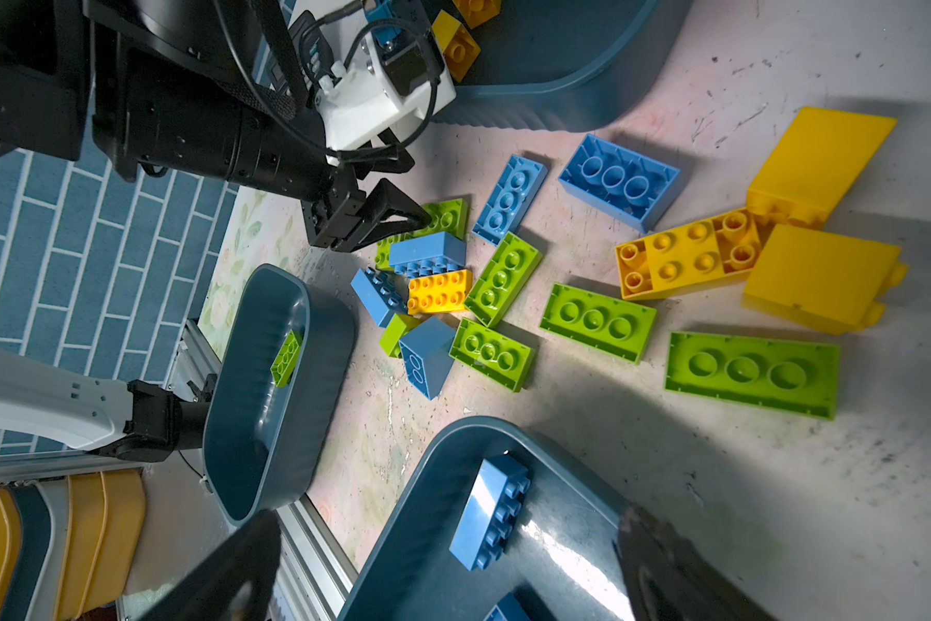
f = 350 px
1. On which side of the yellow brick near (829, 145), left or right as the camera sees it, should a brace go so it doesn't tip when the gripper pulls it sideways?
left
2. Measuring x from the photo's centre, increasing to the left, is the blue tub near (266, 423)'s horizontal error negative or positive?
positive
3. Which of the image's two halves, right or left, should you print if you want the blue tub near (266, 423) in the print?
left
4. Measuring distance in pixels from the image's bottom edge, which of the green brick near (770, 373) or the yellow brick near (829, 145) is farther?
the yellow brick
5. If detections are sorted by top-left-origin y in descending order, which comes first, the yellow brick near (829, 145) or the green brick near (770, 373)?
the green brick
